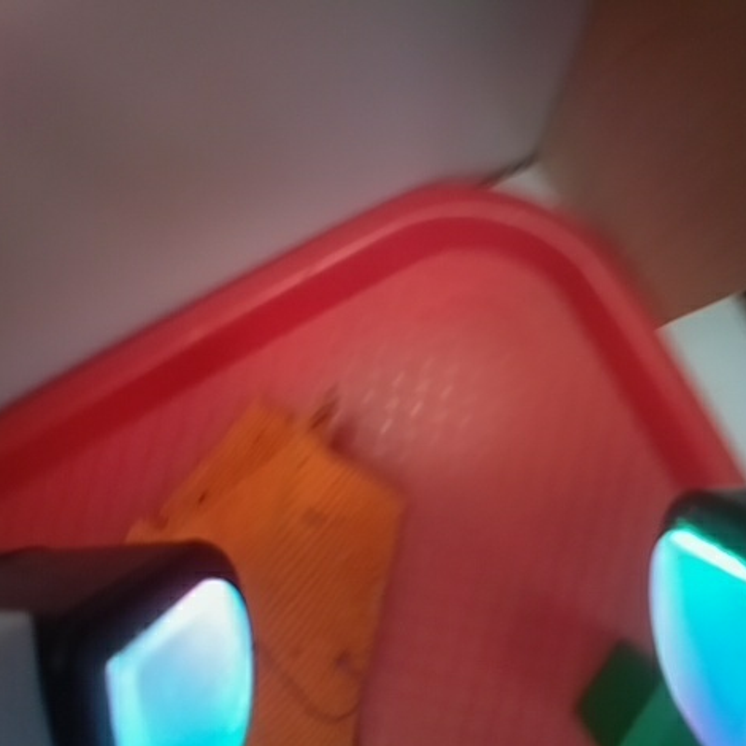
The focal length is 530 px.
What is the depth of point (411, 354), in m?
0.17
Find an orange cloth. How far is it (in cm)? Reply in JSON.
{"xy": [303, 522], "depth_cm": 11.9}
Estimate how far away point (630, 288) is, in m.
0.16
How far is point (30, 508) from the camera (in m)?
0.15
